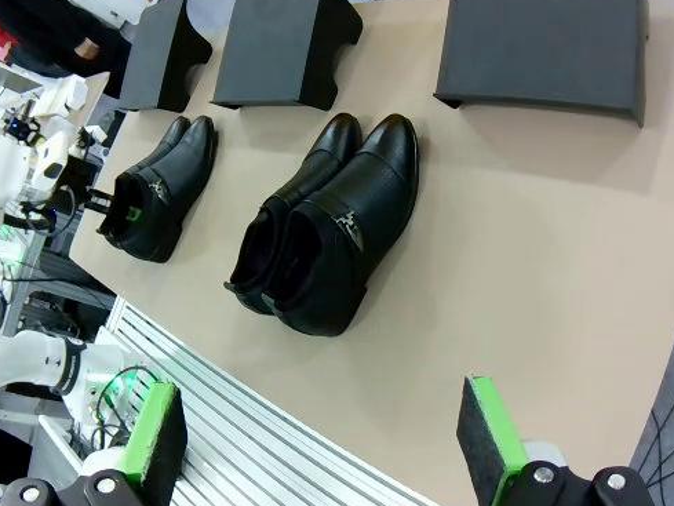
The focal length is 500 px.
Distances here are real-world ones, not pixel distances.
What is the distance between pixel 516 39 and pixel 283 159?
15.10 inches

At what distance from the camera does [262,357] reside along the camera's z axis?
2.040 ft

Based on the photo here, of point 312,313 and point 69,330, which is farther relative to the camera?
point 69,330

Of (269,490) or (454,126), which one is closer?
(454,126)

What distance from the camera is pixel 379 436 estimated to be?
1.610 feet

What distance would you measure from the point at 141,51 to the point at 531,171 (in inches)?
34.89

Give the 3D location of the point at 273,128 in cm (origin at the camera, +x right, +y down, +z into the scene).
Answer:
(-9.7, -19.3, 75.6)

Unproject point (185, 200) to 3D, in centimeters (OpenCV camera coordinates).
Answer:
(-25.2, -8.8, 80.2)

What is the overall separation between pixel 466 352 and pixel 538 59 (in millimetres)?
291

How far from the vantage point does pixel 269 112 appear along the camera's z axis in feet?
2.555

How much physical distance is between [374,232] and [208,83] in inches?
23.40

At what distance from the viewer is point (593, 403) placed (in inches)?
14.95

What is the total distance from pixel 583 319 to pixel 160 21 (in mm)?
970

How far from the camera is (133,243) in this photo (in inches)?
30.27

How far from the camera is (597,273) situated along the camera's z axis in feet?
1.355

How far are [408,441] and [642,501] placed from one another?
416mm

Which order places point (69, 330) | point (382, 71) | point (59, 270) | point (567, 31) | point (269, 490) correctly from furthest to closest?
1. point (69, 330)
2. point (59, 270)
3. point (269, 490)
4. point (382, 71)
5. point (567, 31)

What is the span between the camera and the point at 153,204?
2.520 ft

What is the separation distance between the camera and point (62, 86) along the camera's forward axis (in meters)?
2.068

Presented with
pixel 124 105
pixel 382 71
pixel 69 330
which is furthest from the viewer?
pixel 69 330

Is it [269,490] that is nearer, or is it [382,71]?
[382,71]

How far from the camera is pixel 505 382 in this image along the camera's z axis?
435mm

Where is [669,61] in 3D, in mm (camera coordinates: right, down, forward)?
(348, -197, 414)
